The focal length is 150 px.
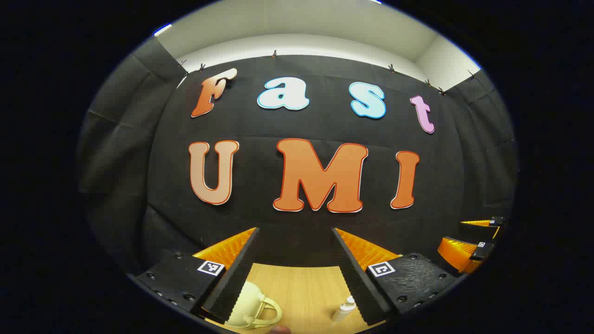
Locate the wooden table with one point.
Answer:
[306, 287]

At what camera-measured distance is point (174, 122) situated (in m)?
0.60

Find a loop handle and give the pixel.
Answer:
(248, 306)

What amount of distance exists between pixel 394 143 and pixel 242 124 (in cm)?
72.1

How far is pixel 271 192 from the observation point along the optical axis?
2.010 ft

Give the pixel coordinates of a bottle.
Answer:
(344, 310)

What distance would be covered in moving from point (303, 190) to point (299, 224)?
0.18m

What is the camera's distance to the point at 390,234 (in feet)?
1.88

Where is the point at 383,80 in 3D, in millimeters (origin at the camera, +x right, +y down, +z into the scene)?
(518, -607, 619)

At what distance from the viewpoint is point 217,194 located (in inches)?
23.43

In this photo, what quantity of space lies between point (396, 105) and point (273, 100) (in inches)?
25.74

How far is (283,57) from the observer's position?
0.61 meters

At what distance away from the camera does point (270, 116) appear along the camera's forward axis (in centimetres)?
60.1

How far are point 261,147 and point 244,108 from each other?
23.5 cm

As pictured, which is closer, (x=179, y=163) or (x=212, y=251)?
(x=212, y=251)

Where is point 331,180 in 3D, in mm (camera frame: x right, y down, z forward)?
(144, 53, 601)

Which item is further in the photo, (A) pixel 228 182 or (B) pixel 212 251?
(A) pixel 228 182

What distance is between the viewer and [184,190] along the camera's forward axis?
61.0cm

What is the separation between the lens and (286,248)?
63.2 cm

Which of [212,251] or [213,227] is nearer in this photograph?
[212,251]
